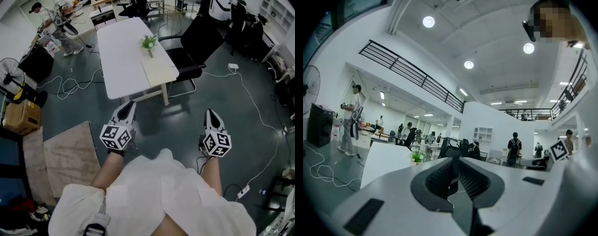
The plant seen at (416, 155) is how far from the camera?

0.63 metres

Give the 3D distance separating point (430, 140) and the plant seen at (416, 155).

3.09 metres

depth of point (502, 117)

3.12 metres

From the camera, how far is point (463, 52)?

3.65 metres

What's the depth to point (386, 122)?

4.96 metres

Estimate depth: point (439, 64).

3.72 metres

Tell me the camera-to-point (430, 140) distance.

3.54 metres

